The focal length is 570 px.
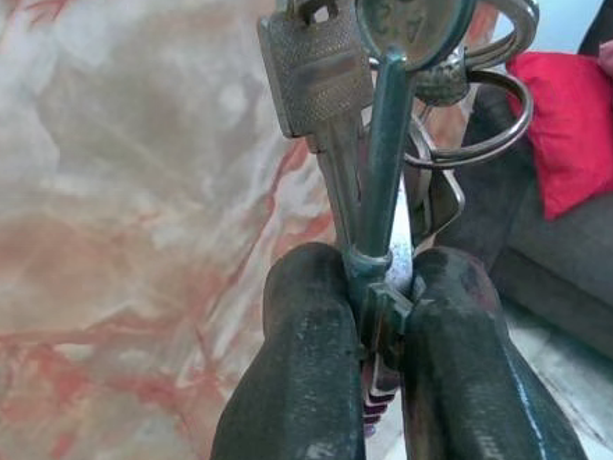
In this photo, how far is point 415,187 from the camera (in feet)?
0.342

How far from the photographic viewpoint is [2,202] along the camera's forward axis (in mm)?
306

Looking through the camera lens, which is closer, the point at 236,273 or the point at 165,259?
the point at 165,259

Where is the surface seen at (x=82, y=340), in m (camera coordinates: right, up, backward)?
(-0.153, -0.076, -0.390)

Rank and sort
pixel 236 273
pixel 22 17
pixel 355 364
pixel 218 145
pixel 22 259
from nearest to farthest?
pixel 355 364 → pixel 22 17 → pixel 22 259 → pixel 218 145 → pixel 236 273

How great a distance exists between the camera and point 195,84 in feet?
1.195

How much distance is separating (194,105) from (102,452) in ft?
0.950

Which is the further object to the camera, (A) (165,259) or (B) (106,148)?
(A) (165,259)

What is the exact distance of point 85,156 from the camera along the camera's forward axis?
0.330 meters

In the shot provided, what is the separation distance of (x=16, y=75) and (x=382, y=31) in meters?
0.255

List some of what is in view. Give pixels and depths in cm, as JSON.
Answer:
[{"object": "keys", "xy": [383, 48], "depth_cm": 8.4}]

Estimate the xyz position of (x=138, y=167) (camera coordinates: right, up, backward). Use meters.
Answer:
(-0.105, 0.039, -0.361)

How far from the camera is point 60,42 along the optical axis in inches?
11.46

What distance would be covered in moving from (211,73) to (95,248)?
0.438ft

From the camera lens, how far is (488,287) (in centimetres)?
8.9

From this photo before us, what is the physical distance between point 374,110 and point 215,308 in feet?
1.368

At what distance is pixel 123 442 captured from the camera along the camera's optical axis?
0.473m

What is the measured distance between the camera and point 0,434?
14.73 inches
